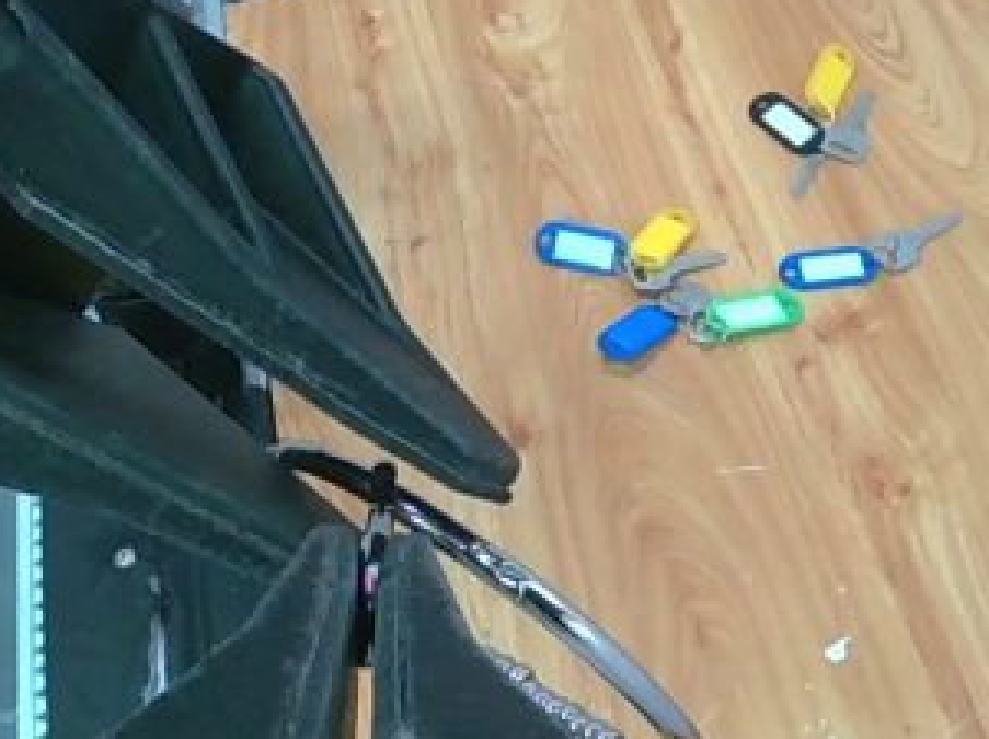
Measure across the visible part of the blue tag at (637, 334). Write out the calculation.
True size ≈ 4.1 cm
Edges: (604, 357), (670, 313)
Apparent size = √((670 - 604)² + (357 - 313)²) = 79 px
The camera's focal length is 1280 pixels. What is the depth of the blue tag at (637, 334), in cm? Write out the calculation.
Distance = focal length × true size / apparent size = 1280 × 4.1 / 79 = 66.4 cm
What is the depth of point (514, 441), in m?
0.617
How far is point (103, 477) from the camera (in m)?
0.151
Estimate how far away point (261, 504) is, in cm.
15.8
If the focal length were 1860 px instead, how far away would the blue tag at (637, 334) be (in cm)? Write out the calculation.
Distance = focal length × true size / apparent size = 1860 × 4.1 / 79 = 96.5 cm
